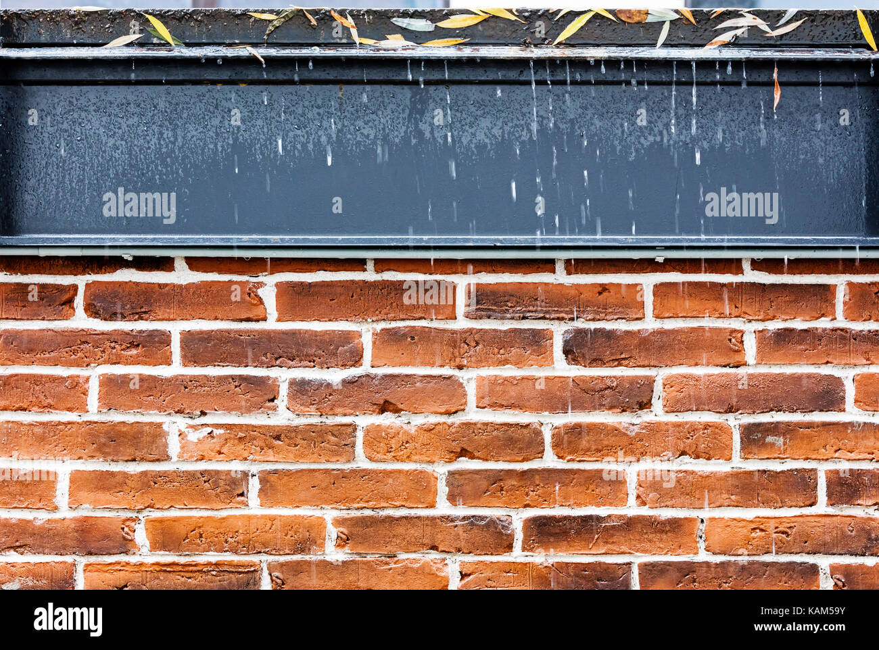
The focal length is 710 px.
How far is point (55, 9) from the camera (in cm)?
82.1
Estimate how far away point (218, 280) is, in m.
0.83
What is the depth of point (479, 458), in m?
0.84
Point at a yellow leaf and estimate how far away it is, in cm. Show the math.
Location: (460, 21)
Opposite edges: (437, 25), (487, 17)
Span in the image = sqrt((487 - 437)**2 + (25 - 17)**2) = 51 px
Actual span ~ 5.8 cm
Depth = focal length * actual span / span in the image = 710 * 5.8 / 51 = 80.7 cm
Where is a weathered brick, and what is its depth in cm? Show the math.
Location: (237, 534)
Opposite edges: (148, 534), (324, 534)
Span in the image = 324 - 148 = 176 px
Actual span ~ 20.6 cm
Depth = focal length * actual span / span in the image = 710 * 20.6 / 176 = 83.1 cm
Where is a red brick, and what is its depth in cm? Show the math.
Location: (753, 393)
Opposite edges: (664, 393), (844, 391)
Span in the image = sqrt((844 - 664)**2 + (393 - 391)**2) = 180 px
Actual span ~ 21.2 cm
Depth = focal length * actual span / span in the image = 710 * 21.2 / 180 = 83.6 cm
